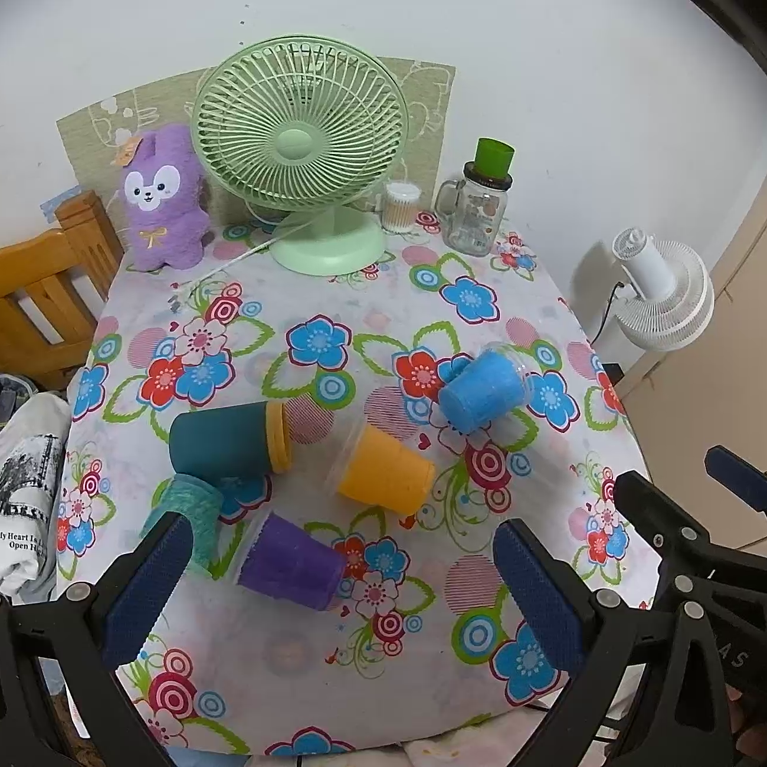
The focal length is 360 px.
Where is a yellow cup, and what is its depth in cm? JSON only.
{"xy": [387, 475], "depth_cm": 28.4}
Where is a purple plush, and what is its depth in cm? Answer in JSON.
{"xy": [167, 222], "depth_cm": 41.9}
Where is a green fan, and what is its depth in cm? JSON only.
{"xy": [299, 121], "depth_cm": 24.7}
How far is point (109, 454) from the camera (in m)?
0.35
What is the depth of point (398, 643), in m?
0.27
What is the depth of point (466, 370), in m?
0.34
